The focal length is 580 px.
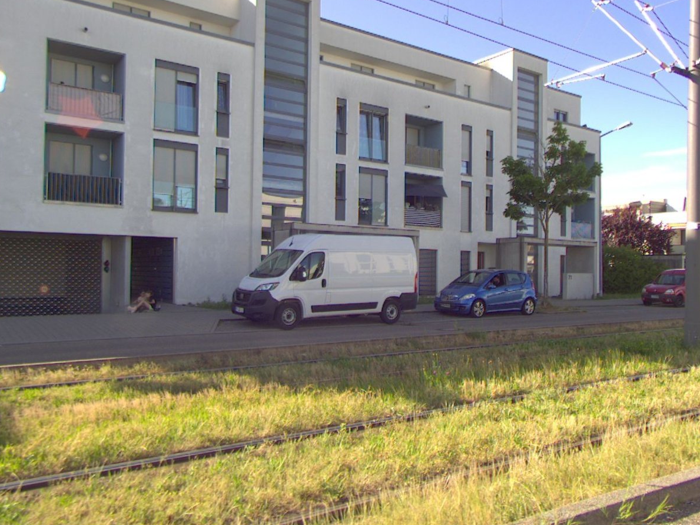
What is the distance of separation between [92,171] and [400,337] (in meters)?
13.4

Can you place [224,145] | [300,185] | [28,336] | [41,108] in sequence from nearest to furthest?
[28,336]
[41,108]
[224,145]
[300,185]

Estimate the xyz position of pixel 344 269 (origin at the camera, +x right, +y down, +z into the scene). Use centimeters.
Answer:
(-17, 18, 1600)

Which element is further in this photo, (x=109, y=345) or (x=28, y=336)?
(x=28, y=336)

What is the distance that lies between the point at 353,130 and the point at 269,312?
43.0 feet

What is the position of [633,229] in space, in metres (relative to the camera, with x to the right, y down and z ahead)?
(22.71, -2.52, 47.29)

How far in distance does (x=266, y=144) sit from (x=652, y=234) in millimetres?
36462

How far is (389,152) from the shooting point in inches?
1066

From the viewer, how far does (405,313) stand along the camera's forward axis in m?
17.9

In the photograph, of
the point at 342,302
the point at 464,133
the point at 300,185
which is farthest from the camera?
the point at 464,133

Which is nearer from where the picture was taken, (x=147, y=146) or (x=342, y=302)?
(x=342, y=302)

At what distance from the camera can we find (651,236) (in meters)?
47.0

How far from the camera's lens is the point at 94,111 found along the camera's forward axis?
1947cm

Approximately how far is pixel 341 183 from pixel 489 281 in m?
8.62

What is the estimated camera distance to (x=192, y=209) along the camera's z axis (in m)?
21.5

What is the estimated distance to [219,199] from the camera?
22149 mm

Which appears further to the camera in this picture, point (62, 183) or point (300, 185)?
point (300, 185)

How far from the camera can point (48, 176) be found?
18.7 m

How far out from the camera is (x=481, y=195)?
101ft

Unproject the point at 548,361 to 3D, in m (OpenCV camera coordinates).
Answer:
(2.94, 1.40, 8.72)

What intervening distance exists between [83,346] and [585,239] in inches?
1065

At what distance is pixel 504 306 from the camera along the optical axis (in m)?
21.6

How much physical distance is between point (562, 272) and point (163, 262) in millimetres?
19446
